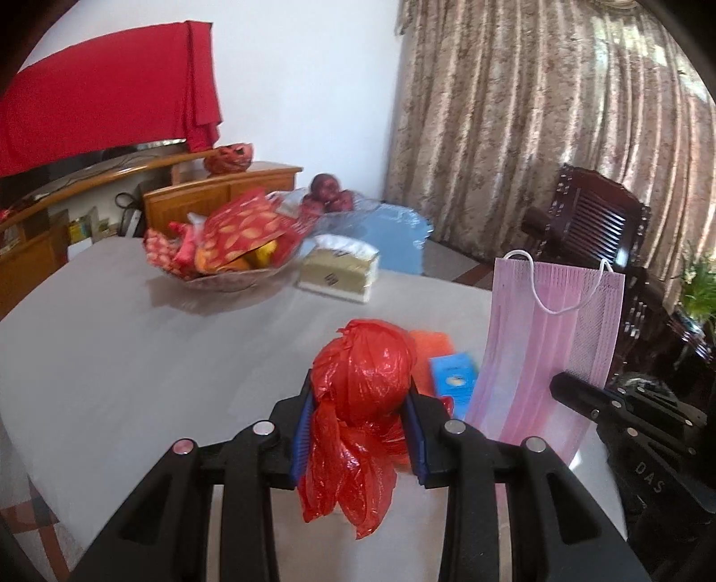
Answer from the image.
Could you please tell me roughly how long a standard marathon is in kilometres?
About 42.2 kilometres
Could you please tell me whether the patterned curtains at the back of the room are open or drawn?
The patterned curtains are drawn closed.
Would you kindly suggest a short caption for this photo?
Robot gripper holding a bundle above a table
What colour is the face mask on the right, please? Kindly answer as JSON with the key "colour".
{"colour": "pink"}
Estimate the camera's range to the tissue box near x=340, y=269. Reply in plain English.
42.1 cm, roughly.
